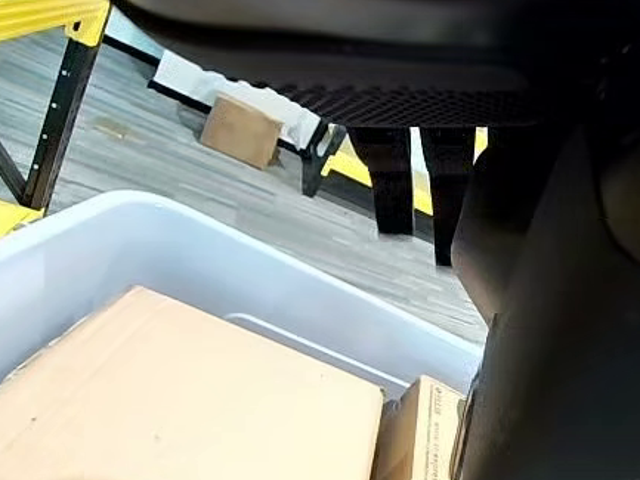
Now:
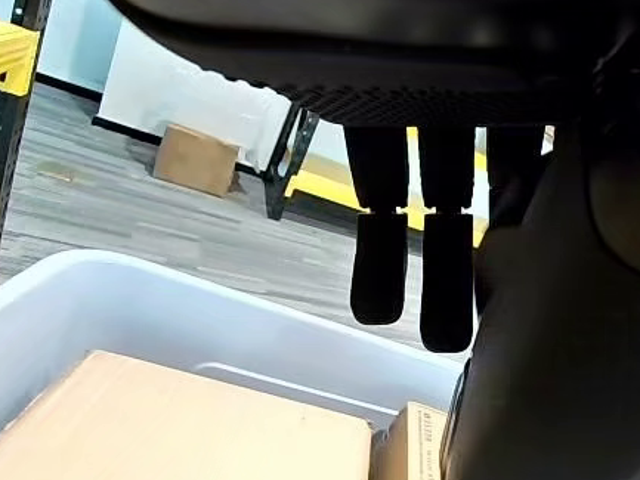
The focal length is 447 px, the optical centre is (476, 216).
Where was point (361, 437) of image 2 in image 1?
[373, 404]
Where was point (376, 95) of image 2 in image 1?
on the gripper
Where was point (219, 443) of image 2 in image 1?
[242, 387]
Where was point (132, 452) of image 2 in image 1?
[161, 383]
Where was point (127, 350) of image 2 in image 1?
[166, 291]
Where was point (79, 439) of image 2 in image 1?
[114, 364]
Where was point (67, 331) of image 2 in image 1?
[113, 265]
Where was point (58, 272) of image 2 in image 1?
[112, 208]
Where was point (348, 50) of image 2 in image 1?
on the gripper
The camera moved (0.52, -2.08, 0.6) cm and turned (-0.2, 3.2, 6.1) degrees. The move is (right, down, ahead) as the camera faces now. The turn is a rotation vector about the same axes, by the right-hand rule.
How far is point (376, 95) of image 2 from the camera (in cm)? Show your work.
In image 1: it moves with the camera, so can't triangulate
Depth by eye ≈ 7.8 cm
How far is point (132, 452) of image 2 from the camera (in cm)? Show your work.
In image 1: (161, 383)
Lens distortion: too large to triangulate
Depth by eye ≈ 35.9 cm
